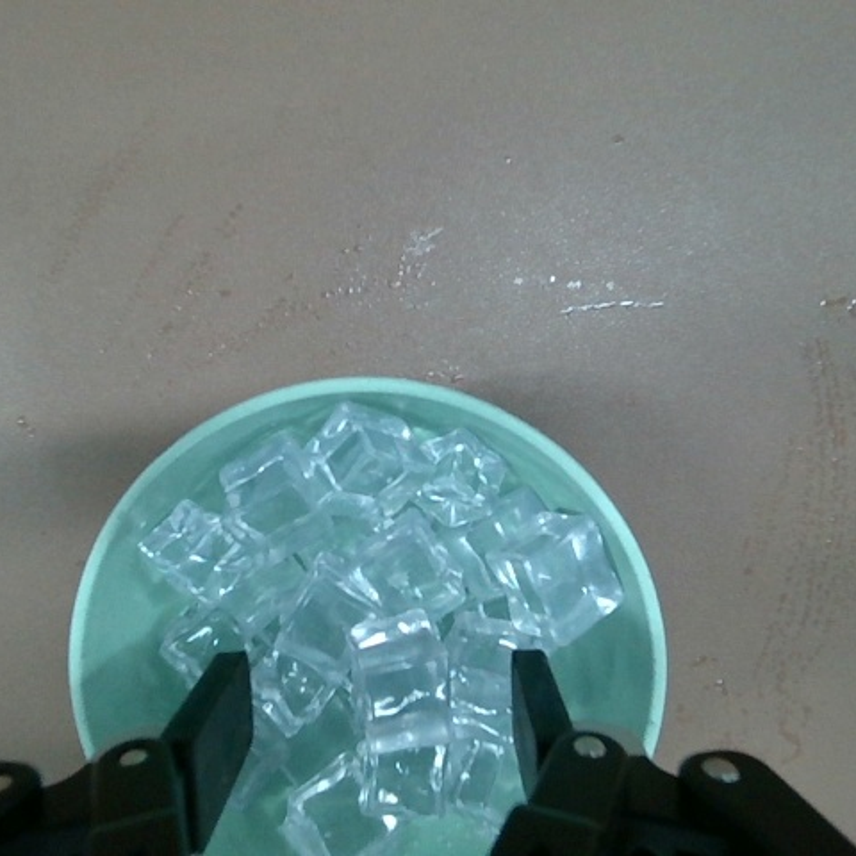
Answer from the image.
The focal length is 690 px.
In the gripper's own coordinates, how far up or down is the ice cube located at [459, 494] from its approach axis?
In the end effector's frame, the vertical correction needed to align with the ice cube located at [459, 494] is 44 millimetres up.

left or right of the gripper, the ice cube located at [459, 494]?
Right.

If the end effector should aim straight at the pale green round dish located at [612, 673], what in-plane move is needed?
The offset is 54 millimetres to the right and 4 millimetres up.

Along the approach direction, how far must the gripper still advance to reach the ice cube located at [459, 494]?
Close to 5 millimetres.

